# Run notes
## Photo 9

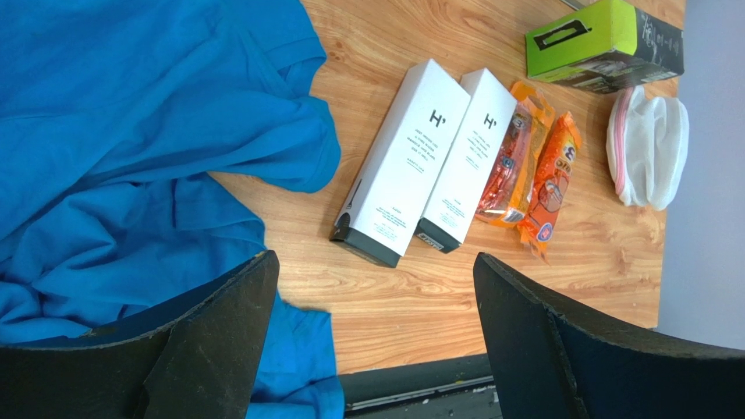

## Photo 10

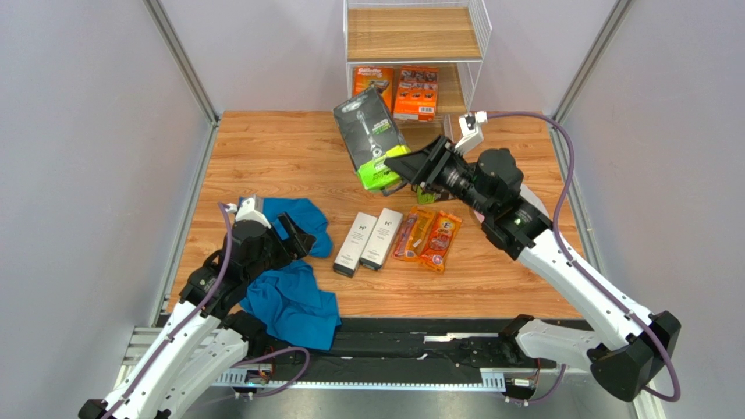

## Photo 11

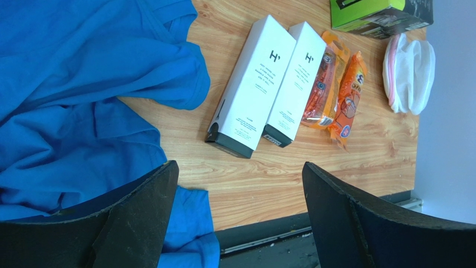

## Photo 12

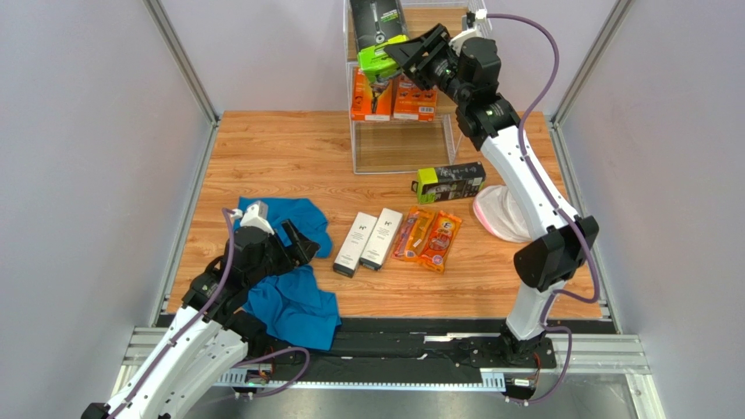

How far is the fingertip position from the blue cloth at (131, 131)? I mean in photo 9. The gap is 6.3 in.
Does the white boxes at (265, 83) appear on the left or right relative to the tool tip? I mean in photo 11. Looks like right.
